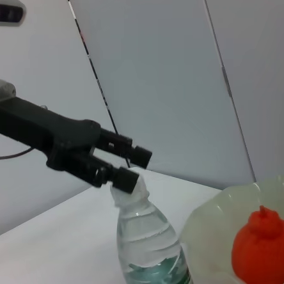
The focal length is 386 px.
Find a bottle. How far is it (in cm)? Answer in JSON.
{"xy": [146, 246], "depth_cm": 33.8}
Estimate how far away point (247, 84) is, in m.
0.543
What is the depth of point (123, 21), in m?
0.731
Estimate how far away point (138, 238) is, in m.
0.339
